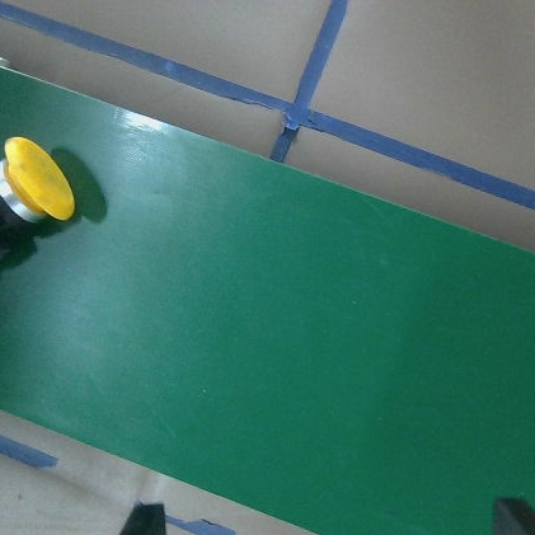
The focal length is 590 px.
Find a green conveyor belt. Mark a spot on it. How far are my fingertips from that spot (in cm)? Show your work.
Where the fingertips would meet: pixel (327, 522), depth ≈ 16.0 cm
Green conveyor belt: pixel (351, 365), depth ≈ 26.0 cm
Ahead = object depth - fingertip depth = 26.0 - 16.0 = 10.0 cm
Right of the fingertips ≈ 1.7 cm
Down from the fingertips ≈ -3.2 cm
Total distance = √(ahead² + right² + down²) = √(10.0² + 1.7² + (-3.2)²) = 10.6 cm
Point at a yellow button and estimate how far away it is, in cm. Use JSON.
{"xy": [34, 177], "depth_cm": 25.1}
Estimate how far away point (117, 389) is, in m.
0.26
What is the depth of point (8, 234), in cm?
26.9
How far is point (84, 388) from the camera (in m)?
0.27
